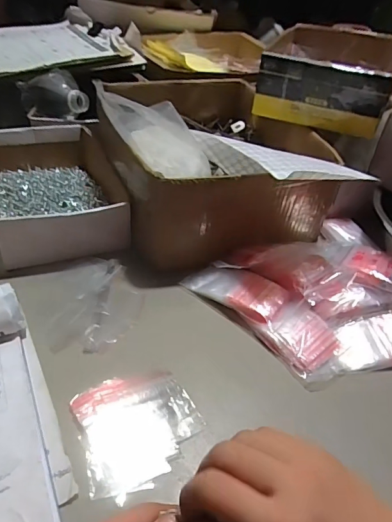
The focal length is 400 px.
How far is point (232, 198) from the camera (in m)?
0.49
